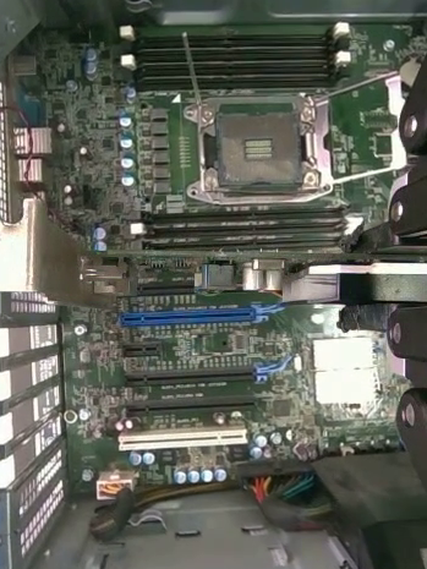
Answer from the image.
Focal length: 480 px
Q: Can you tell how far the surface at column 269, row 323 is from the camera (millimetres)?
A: 337 millimetres.
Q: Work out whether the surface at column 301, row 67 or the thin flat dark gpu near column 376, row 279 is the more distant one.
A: The surface at column 301, row 67.
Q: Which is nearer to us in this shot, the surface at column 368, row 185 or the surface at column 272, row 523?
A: The surface at column 272, row 523.
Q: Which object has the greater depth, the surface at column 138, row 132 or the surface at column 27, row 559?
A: The surface at column 138, row 132.
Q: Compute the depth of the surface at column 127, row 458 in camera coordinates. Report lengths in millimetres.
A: 326 millimetres.
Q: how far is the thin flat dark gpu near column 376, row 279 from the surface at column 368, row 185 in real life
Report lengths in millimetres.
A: 233 millimetres.
